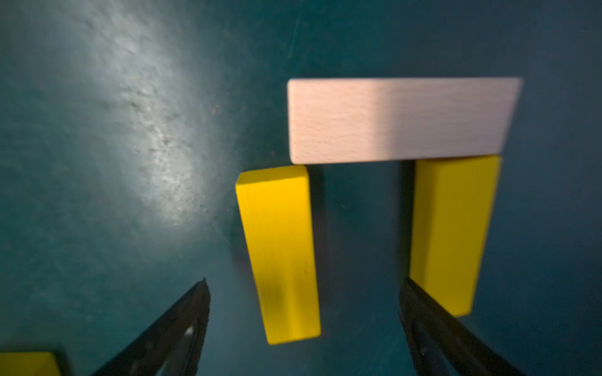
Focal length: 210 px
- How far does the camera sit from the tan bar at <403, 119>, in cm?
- Approx. 7.9 centimetres
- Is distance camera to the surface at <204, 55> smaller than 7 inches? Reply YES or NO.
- YES
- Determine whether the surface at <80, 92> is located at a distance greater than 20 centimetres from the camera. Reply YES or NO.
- NO
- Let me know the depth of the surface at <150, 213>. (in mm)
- Approx. 98 millimetres
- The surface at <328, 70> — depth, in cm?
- Approx. 8.6 centimetres
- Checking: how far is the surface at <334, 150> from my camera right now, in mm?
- Approx. 81 millimetres
